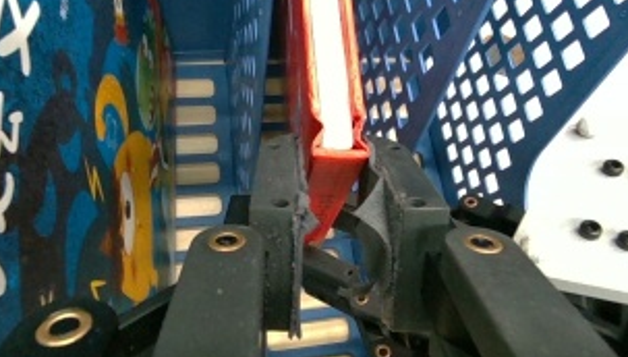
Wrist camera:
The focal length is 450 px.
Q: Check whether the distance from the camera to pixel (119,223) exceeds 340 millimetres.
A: Nope.
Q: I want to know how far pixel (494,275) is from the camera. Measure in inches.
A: Somewhere near 2.6 inches.
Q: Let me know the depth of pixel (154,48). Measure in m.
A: Roughly 0.259 metres from the viewpoint.
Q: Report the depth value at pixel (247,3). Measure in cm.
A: It's roughly 20.3 centimetres from the lens.
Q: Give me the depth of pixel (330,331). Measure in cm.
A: Looks like 31.9 centimetres.
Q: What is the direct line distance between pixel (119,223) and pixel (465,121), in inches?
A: I'd say 9.7 inches.
